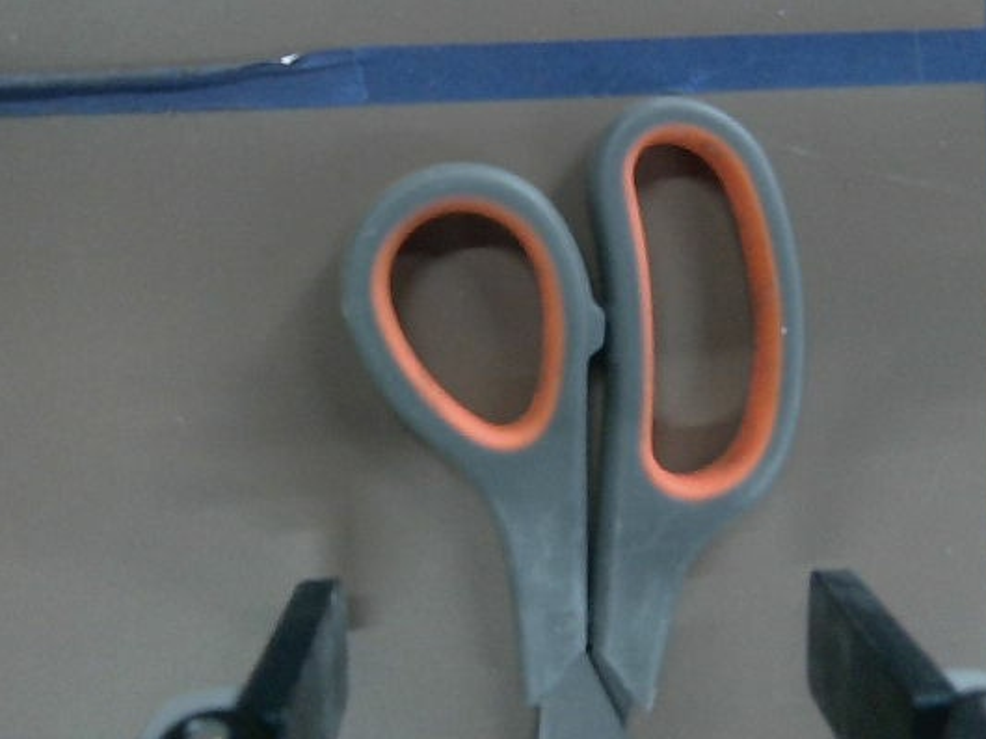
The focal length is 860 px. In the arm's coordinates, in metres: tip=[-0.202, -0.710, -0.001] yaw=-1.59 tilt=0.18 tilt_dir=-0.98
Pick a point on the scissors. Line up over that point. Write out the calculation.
Scissors: at (598, 576)
Spot straight below the gripper: (572, 606)
Gap right in the image ~ 0.002 m
Gap up in the image ~ 0.010 m
Image right, in the arm's axes = (cos(yaw), sin(yaw)) = (cos(-1.59), sin(-1.59)) = (-0.019, -1.000)
Image up, in the arm's axes = (-sin(yaw), cos(yaw)) = (1.000, -0.019)
Move = gap right * image right + gap up * image up = 0.002 * (-0.019, -1.000) + 0.010 * (1.000, -0.019) = (0.010, -0.002) m
Target = tip + move = (-0.202, -0.710) + (0.010, -0.002) = (-0.192, -0.712) m
Length of the move = sqrt(0.010**2 + (-0.002)**2) = 0.010 m
Already lined up (within 0.02 m)? 0.010 < 0.02, so yes
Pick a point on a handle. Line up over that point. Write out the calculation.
Handle: at (659, 514)
Spot straight below the gripper: (572, 606)
Gap right in the image ~ 0.013 m
Gap up in the image ~ 0.020 m
Image right, in the arm's axes = (cos(yaw), sin(yaw)) = (cos(-1.59), sin(-1.59)) = (-0.019, -1.000)
Image up, in the arm's axes = (-sin(yaw), cos(yaw)) = (1.000, -0.019)
Move = gap right * image right + gap up * image up = 0.013 * (-0.019, -1.000) + 0.020 * (1.000, -0.019) = (0.020, -0.013) m
Target = tip + move = (-0.202, -0.710) + (0.020, -0.013) = (-0.182, -0.723) m
Length of the move = sqrt(0.020**2 + (-0.013)**2) = 0.024 m
Already lined up (within 0.02 m)? 0.024 >= 0.02, so no
